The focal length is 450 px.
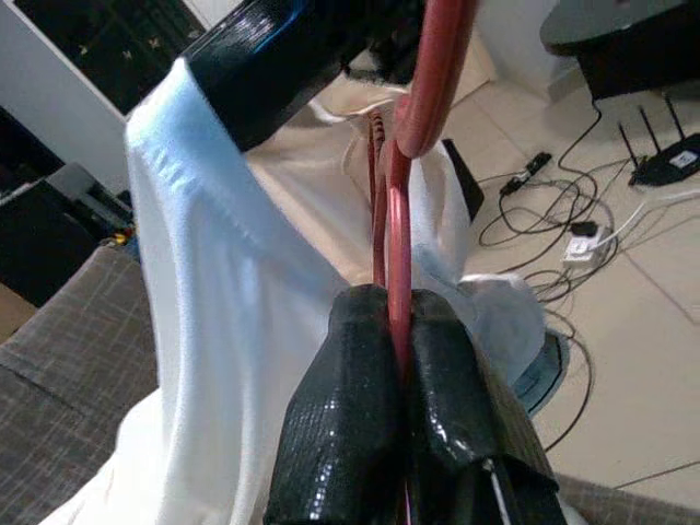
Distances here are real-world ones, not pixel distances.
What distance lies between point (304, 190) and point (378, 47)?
0.239 feet

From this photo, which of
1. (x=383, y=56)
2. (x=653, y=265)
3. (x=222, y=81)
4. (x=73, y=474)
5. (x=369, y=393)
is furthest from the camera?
(x=653, y=265)

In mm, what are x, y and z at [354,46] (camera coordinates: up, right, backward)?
(70, 1, -143)

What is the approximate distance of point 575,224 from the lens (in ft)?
4.282

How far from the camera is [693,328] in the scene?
91.9 centimetres

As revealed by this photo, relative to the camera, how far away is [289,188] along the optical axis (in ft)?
0.653

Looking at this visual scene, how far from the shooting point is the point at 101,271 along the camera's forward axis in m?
0.570

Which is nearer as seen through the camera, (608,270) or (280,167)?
(280,167)

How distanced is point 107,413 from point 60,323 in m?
0.125

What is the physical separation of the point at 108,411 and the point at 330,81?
522 millimetres

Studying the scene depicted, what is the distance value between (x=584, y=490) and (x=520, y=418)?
522 millimetres

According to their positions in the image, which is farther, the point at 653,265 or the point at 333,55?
the point at 653,265

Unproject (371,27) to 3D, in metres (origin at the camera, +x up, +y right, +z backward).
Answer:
(0.076, 0.007, -0.143)

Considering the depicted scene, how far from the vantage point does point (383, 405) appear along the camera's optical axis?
0.060 metres

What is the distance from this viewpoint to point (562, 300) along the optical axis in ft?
3.857

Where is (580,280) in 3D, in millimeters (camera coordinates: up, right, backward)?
(-48, 619, -1184)

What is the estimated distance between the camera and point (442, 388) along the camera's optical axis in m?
0.061

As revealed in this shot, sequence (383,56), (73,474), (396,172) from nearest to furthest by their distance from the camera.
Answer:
(396,172) → (383,56) → (73,474)

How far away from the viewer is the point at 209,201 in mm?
127

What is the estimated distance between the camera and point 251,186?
5.19 inches

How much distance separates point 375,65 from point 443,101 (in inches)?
3.94

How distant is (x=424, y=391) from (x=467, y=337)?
1.3cm

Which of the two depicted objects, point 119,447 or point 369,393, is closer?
point 369,393
